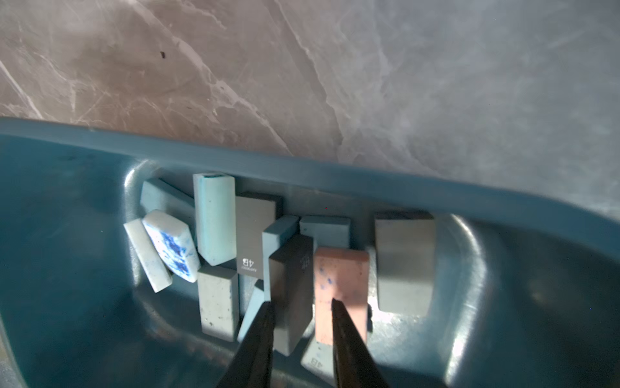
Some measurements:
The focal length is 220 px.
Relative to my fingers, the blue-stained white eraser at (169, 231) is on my left.
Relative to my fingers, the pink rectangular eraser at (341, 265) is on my right.
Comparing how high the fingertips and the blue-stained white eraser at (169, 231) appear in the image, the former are lower.
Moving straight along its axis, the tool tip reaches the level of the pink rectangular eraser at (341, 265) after 1 cm.
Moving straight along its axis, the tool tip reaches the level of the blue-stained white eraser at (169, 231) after 3 cm.
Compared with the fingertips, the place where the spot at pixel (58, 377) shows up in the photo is lower.
